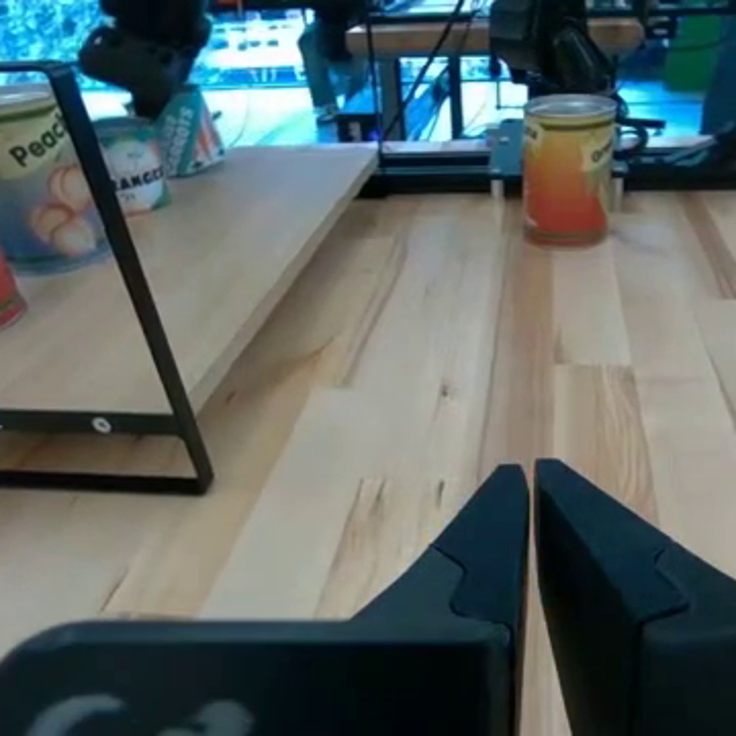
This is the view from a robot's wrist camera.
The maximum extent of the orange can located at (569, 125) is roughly 0.11 m.
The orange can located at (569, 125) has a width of 0.06 m.
